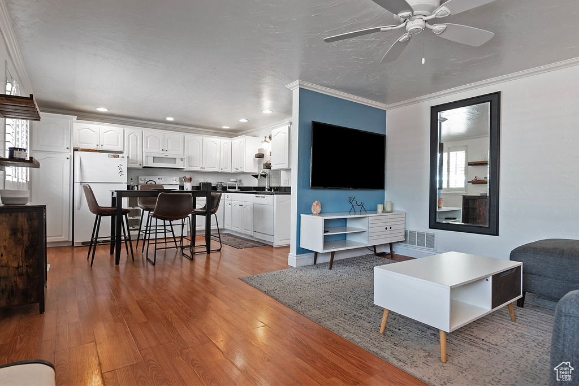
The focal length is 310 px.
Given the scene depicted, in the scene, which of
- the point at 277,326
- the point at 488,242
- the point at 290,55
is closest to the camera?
the point at 277,326

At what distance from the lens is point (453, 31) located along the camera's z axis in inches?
85.7

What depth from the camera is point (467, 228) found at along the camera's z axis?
3.96m

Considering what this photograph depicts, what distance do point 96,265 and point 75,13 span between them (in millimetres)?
2707

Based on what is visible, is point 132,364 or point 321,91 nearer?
point 132,364

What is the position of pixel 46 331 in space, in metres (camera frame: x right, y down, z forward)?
(-1.60, 0.91, 2.01)

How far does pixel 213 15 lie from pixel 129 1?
0.60 m

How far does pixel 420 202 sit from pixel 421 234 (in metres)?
0.47

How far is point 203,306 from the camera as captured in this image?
8.09ft

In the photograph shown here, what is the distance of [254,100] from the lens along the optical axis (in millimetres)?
4664

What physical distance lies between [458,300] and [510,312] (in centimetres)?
54

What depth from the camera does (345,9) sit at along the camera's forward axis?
92.0 inches

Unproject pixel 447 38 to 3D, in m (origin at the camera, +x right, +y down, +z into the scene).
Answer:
(1.16, -1.14, 2.26)

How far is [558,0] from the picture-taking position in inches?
85.5

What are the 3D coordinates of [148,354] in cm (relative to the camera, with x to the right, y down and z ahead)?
(-81, 92, 176)

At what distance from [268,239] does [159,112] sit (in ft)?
9.81

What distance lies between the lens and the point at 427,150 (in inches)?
173

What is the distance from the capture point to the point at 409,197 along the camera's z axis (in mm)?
4637

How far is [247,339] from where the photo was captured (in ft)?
6.37

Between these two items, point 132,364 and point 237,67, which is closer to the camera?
point 132,364

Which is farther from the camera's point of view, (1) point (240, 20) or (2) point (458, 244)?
(2) point (458, 244)

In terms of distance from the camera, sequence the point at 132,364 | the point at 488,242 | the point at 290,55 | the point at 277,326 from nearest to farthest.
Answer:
the point at 132,364, the point at 277,326, the point at 290,55, the point at 488,242

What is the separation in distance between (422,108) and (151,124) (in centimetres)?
508
